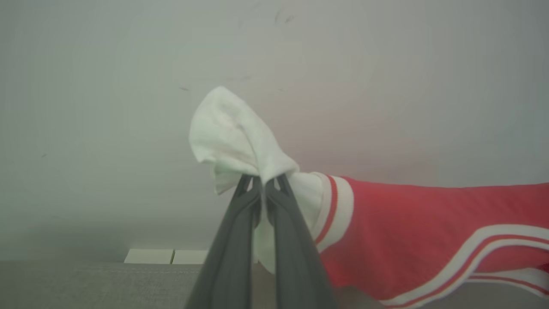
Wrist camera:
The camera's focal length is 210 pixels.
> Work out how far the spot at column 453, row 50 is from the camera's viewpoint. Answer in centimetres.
About 25.9 cm
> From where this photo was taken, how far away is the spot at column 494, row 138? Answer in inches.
About 13.0 in
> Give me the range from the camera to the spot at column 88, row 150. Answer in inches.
About 12.6 in
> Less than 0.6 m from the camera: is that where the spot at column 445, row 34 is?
Yes
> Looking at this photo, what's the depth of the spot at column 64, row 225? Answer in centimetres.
About 37.7 cm
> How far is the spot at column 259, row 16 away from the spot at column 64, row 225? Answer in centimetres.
About 49.8 cm
